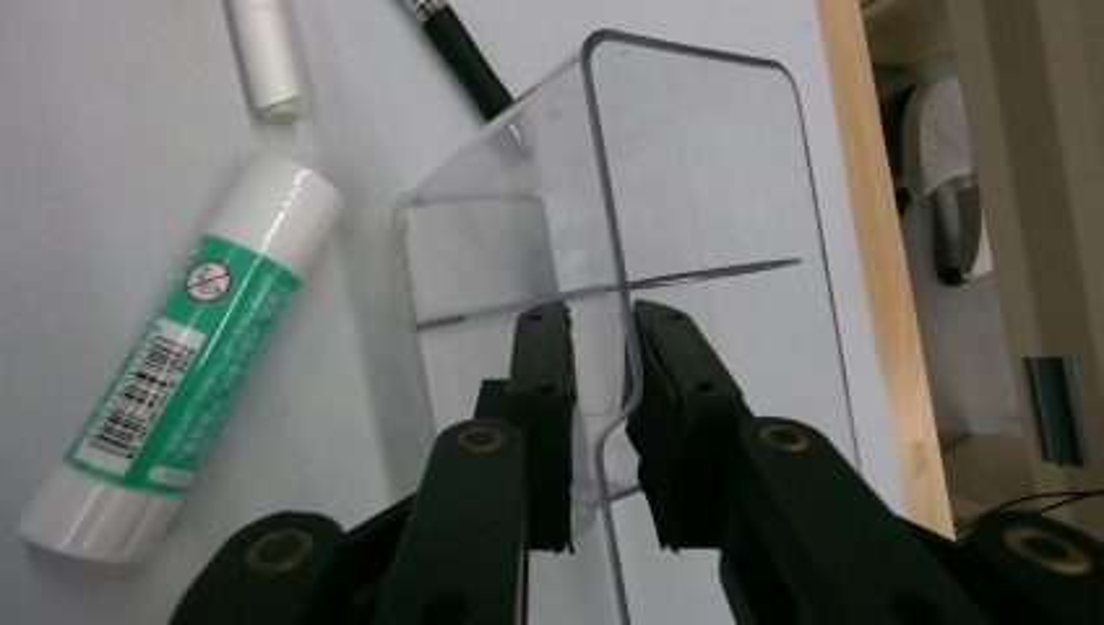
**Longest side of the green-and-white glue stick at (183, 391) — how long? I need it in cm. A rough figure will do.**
10 cm

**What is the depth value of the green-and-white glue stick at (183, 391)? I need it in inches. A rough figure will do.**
5 in

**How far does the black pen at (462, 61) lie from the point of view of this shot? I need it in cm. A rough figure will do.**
19 cm

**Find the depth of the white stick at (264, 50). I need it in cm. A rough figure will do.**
16 cm

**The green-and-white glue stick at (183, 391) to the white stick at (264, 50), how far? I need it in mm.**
95 mm

